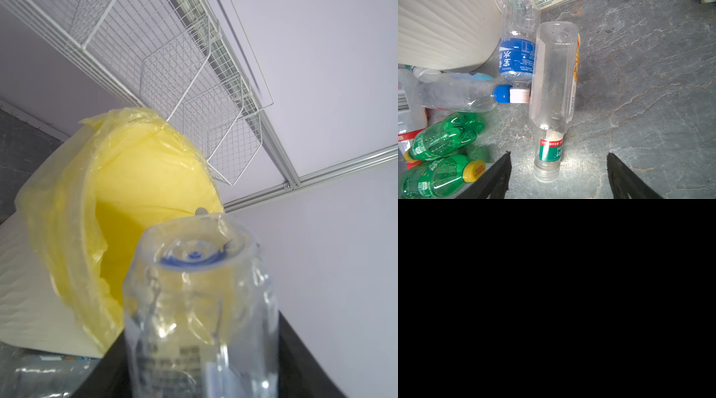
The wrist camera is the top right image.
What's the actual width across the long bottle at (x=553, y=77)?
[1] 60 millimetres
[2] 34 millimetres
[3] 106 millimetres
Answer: 1
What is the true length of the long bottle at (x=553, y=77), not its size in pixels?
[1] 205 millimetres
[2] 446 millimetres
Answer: 1
